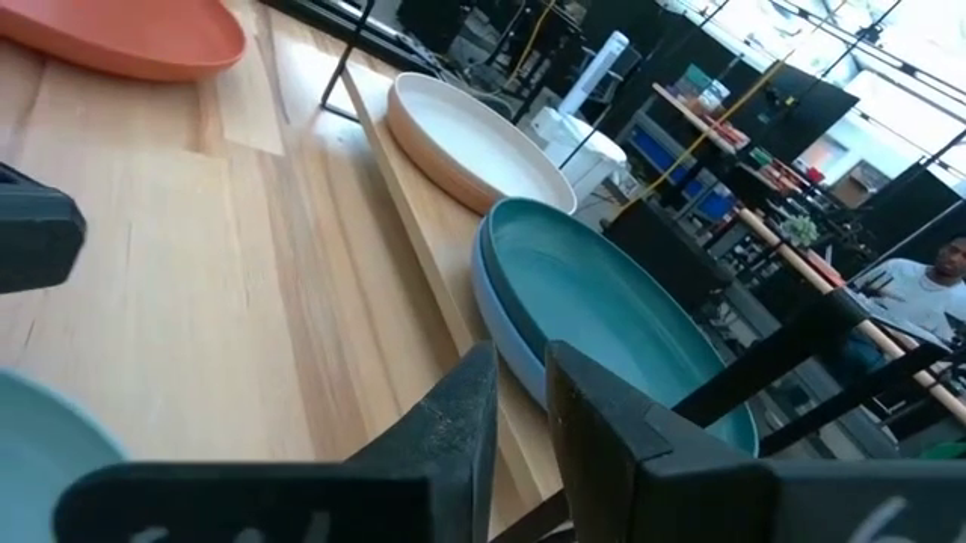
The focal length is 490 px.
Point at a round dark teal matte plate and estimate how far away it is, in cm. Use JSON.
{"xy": [578, 294], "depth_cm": 36.1}
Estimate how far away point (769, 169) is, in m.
2.519
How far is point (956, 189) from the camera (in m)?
2.617
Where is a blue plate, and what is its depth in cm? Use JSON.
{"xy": [524, 364], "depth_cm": 22.4}
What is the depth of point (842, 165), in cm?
305.3
